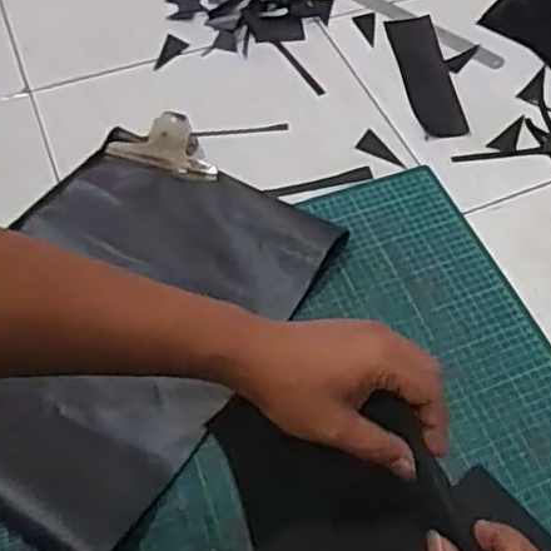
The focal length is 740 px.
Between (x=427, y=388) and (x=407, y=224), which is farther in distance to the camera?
(x=407, y=224)

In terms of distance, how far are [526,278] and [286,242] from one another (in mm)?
269

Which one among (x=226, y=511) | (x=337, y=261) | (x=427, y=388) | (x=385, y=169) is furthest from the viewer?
(x=385, y=169)

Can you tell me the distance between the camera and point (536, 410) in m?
0.70

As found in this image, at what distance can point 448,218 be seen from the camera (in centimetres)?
83.6

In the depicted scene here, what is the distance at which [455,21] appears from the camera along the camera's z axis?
105.6 centimetres

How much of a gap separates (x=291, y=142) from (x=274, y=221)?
15.0cm

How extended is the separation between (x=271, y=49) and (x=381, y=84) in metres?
0.17

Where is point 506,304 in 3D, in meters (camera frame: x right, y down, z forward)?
(0.244, 0.031, 0.764)

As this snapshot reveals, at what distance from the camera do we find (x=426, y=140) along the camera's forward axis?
0.92m

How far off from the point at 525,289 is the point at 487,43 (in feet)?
1.39

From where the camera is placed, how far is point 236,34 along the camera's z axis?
1.05 metres

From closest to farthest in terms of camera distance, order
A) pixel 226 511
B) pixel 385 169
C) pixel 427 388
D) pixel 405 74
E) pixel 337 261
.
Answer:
pixel 427 388 → pixel 226 511 → pixel 337 261 → pixel 385 169 → pixel 405 74

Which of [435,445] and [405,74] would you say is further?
[405,74]

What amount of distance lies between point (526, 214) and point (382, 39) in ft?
1.17

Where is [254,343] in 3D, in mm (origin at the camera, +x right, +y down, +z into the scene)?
(-11, 38, 424)

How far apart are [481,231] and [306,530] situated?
46.9 centimetres

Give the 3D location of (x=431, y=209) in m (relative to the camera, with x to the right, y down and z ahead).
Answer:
(0.181, -0.076, 0.845)

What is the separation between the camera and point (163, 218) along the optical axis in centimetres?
84.1

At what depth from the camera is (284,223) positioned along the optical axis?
0.81m

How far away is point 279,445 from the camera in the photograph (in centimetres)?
51.1

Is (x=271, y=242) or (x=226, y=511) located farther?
(x=271, y=242)

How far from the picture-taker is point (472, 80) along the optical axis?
985 millimetres
